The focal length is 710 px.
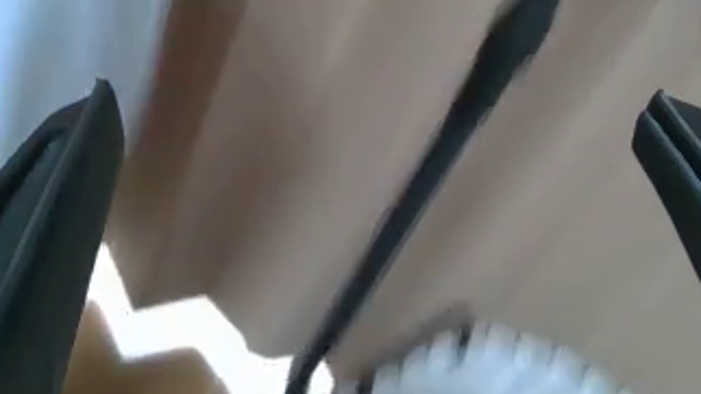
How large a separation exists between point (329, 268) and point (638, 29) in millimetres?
511

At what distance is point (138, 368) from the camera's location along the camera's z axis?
997mm

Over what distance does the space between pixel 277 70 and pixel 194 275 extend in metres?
0.379

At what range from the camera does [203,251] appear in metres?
1.021

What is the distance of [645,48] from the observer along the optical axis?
786mm

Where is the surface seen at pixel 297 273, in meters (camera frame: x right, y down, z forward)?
(-0.077, 0.109, 1.029)

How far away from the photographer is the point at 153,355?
1.021 meters

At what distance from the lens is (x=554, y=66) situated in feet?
2.630

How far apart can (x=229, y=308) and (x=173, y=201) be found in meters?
0.215

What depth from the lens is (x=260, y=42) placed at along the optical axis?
80.2 cm

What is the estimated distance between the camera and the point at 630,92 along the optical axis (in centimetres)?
81.6

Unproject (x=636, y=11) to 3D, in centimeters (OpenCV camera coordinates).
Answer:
(31.0, -20.1, 75.9)

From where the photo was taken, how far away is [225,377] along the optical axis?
1051mm

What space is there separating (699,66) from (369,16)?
1.244 ft

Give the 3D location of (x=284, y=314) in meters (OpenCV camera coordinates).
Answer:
(-0.102, 0.178, 1.088)

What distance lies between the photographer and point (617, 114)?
2.754 feet

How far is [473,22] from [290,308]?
52.8cm

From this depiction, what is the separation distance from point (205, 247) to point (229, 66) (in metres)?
0.302
